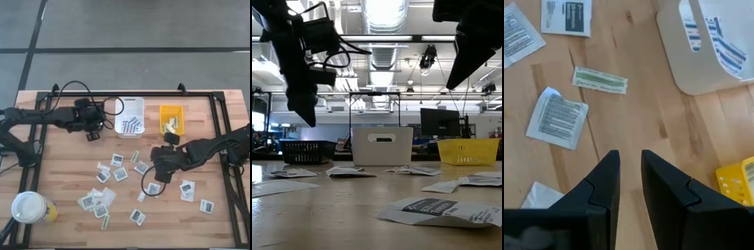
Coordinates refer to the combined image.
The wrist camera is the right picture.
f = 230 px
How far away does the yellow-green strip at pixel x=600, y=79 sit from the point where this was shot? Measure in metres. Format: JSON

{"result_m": 0.252}

